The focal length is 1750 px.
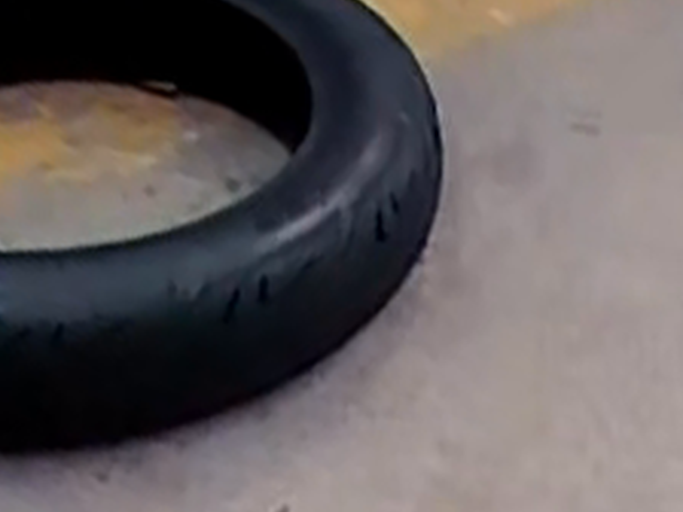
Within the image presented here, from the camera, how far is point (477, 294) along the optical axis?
2.726ft

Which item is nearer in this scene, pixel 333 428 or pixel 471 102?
pixel 333 428

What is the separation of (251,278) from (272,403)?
0.063 metres

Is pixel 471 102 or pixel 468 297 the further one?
pixel 471 102

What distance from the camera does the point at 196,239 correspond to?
73.4cm

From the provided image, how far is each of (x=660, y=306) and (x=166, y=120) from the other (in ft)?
0.914

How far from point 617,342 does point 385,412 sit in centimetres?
11.7

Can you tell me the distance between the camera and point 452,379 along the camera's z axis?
777 millimetres

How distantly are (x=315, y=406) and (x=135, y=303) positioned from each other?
0.316 ft

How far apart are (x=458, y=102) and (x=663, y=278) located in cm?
17.2

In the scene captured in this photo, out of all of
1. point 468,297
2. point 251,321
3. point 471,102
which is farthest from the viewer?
point 471,102

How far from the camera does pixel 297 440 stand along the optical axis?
2.444 ft

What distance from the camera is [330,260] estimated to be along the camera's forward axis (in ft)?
2.452

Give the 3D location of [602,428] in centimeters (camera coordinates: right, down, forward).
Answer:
(11.4, 7.5, 75.6)

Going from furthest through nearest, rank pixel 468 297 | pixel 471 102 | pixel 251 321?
pixel 471 102 → pixel 468 297 → pixel 251 321

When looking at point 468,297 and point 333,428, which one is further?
point 468,297

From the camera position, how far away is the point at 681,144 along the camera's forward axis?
0.932m

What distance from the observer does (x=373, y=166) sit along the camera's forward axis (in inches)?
30.81

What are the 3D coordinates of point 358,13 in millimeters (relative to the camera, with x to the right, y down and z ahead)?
(9, -121, 878)

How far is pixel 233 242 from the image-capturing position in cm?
73.6

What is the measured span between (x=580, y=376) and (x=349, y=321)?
4.22 inches

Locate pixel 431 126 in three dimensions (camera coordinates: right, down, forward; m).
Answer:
(0.042, -0.061, 0.818)

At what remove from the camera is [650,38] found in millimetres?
995
